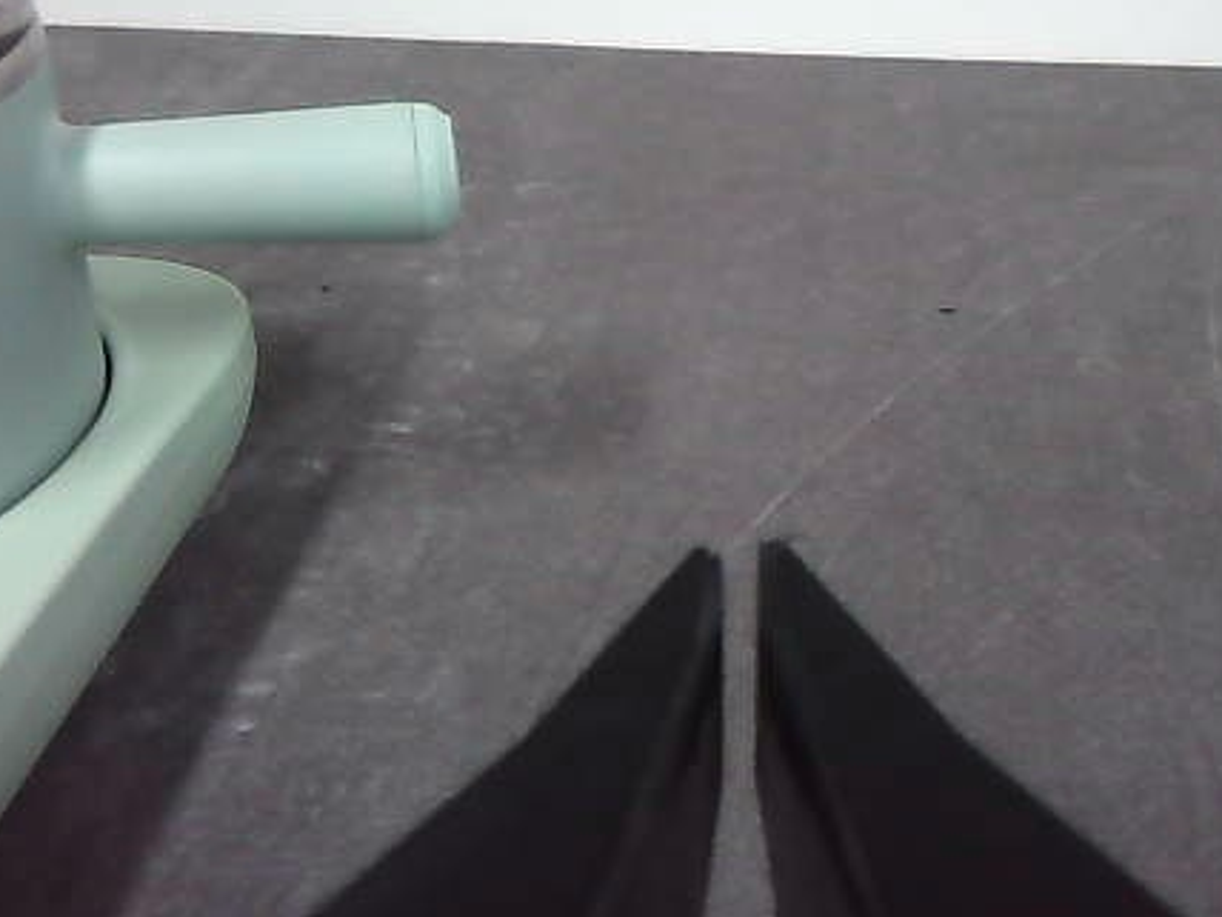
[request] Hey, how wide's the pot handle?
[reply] 2.7 cm
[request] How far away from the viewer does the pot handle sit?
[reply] 28.0 cm
